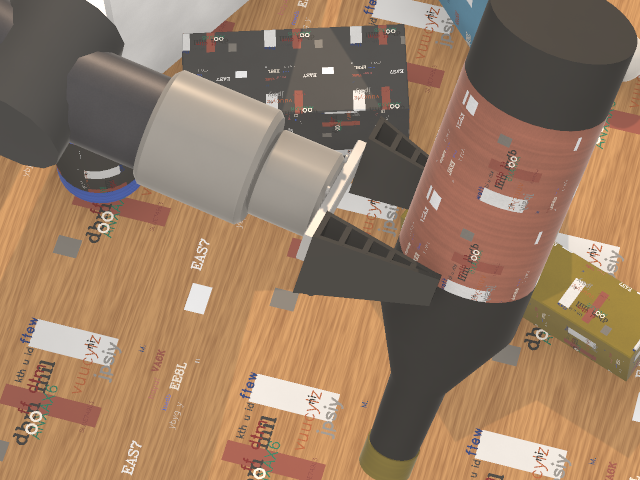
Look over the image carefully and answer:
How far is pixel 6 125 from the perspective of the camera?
136.2 cm

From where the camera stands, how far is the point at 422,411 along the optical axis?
1407mm

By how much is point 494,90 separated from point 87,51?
0.749ft

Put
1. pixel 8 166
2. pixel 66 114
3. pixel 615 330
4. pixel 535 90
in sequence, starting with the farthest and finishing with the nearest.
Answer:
pixel 8 166, pixel 615 330, pixel 66 114, pixel 535 90

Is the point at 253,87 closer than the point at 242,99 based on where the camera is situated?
No

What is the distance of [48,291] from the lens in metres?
1.751

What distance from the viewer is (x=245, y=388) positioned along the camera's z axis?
5.627ft

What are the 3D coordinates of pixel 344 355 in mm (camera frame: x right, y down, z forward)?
(16, 76, 1724)

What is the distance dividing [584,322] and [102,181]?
0.336m

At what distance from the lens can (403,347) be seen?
1.369 metres

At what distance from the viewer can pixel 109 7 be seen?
1.708 metres

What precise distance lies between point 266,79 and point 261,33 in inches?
1.41

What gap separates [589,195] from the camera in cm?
177.3

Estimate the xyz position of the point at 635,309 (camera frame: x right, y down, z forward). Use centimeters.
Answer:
(20.4, 4.5, 169.1)

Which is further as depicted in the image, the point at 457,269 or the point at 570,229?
the point at 570,229

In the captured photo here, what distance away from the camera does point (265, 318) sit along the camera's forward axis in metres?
1.738

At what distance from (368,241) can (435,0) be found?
1.814 feet

